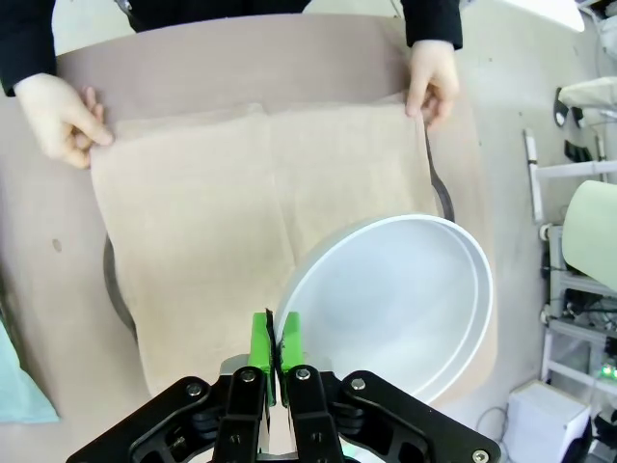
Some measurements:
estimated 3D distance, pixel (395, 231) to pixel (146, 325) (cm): 31
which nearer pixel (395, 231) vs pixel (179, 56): pixel (395, 231)
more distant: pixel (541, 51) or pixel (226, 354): pixel (541, 51)
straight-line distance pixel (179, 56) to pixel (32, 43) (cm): 18
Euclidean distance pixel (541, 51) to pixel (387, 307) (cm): 252
